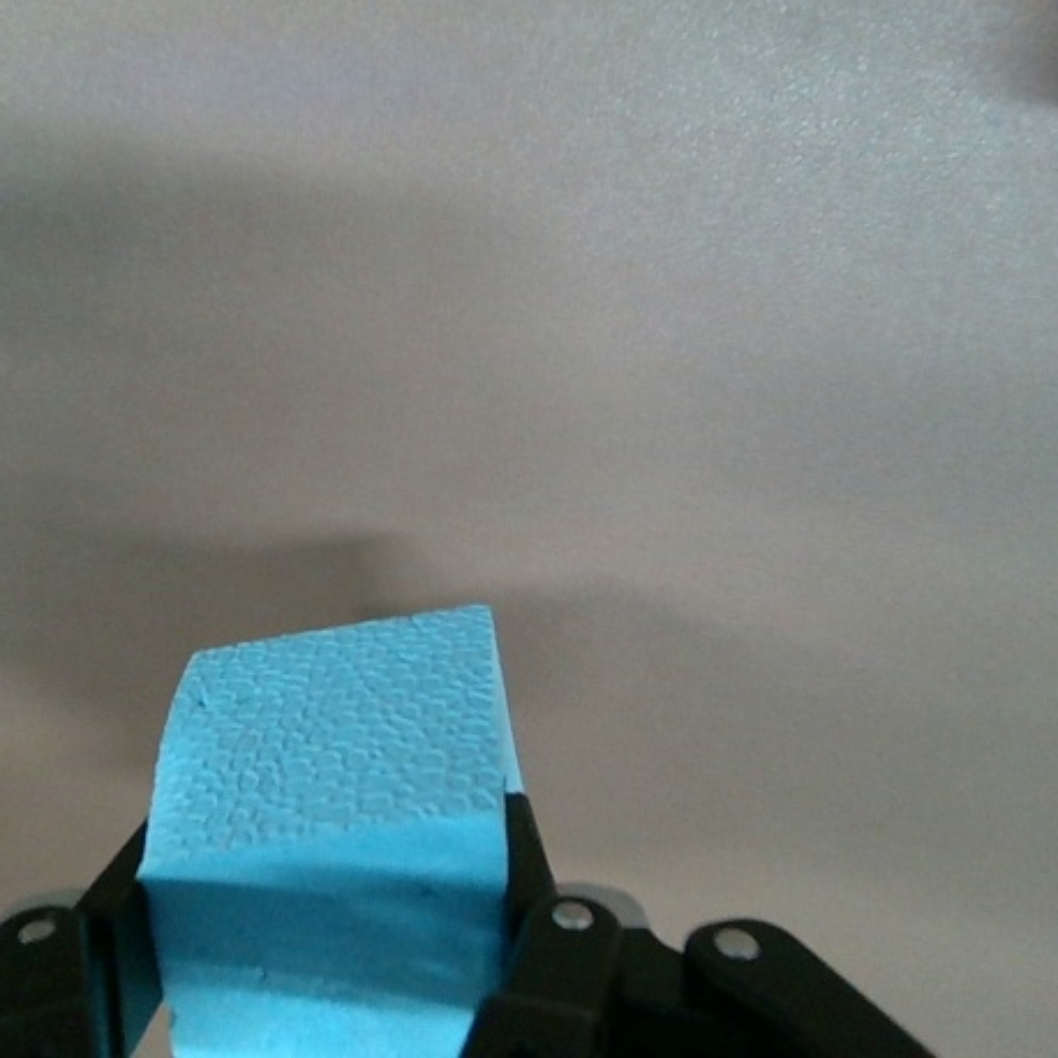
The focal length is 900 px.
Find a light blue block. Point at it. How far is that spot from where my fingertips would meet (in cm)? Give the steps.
Where the fingertips would meet: at (341, 832), depth ≈ 16.4 cm
Light blue block: at (326, 872), depth ≈ 12.2 cm
Ahead = object depth − fingertip depth = 12.2 − 16.4 = -4.2 cm
Right of the fingertips ≈ 0.1 cm
Down from the fingertips ≈ -1.0 cm
Total distance = √(ahead² + right² + down²) = √((-4.2)² + 0.1² + (-1.0)²) = 4.3 cm
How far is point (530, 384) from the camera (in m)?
0.20
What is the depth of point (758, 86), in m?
0.18
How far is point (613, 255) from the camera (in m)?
0.19
